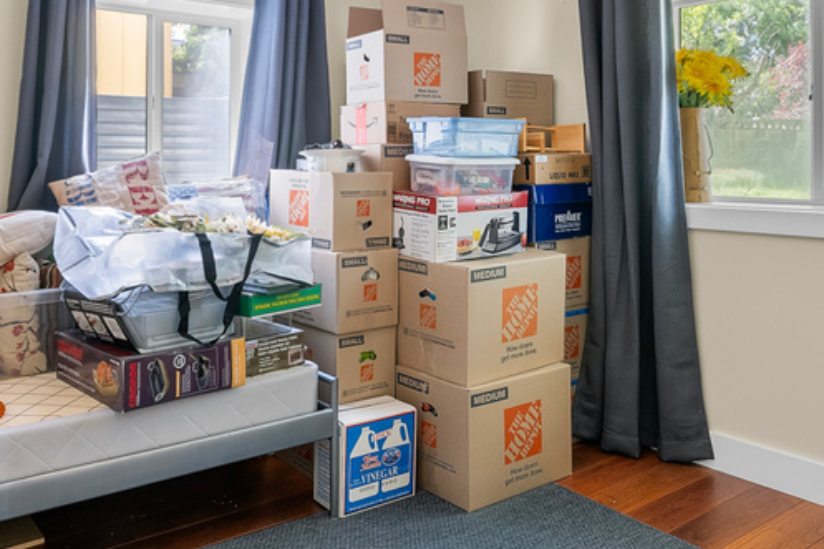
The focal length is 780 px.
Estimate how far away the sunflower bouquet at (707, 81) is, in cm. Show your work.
Endpoints: (676, 75), (747, 75)
Real size ≈ 29.3 cm
Size in the image = 747 - 676 = 71 px
Distance from the camera = focal length × real size / size in the image = 780 × 29.3 / 71 = 321.9 cm
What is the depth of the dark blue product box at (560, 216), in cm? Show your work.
Endpoints: (529, 211), (591, 211)
Real size ≈ 27.5 cm
Size in the image = 591 - 529 = 62 px
Distance from the camera = focal length × real size / size in the image = 780 × 27.5 / 62 = 346.0 cm
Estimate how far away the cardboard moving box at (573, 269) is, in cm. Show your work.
Endpoints: (567, 238), (567, 310)
Real size ≈ 32.5 cm
Size in the image = 310 - 238 = 72 px
Distance from the camera = focal length × real size / size in the image = 780 × 32.5 / 72 = 352.1 cm
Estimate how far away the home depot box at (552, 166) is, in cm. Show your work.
Endpoints: (513, 172), (591, 169)
Real size ≈ 34.4 cm
Size in the image = √((591 - 513)² + (172 - 169)²) = 78 px
Distance from the camera = focal length × real size / size in the image = 780 × 34.4 / 78 = 344.0 cm
